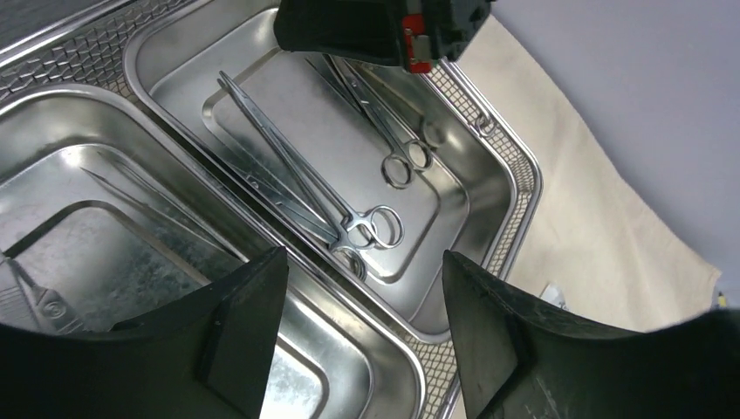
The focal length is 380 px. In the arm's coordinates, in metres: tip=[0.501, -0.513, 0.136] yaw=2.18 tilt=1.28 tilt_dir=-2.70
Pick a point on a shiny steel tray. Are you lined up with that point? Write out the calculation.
Shiny steel tray: pixel (214, 37)
Going straight down, the gripper lands at: (307, 282)
Error right in the image ≈ -0.065 m
Error up in the image ≈ 0.158 m
Image right, in the arm's axes = (cos(yaw), sin(yaw)) = (cos(2.18), sin(2.18)) = (-0.572, 0.820)
Image up, in the arm's axes = (-sin(yaw), cos(yaw)) = (-0.820, -0.572)
Move = error right * image right + error up * image up = -0.065 * (-0.572, 0.820) + 0.158 * (-0.820, -0.572) = (-0.092, -0.144) m
Goal = tip + move = (0.501, -0.513) + (-0.092, -0.144) = (0.409, -0.657) m
Distance to move = sqrt((-0.092)^2 + (-0.144)^2) = 0.171 m
Lined up (within 0.02 m)? 0.171 >= 0.02, so no
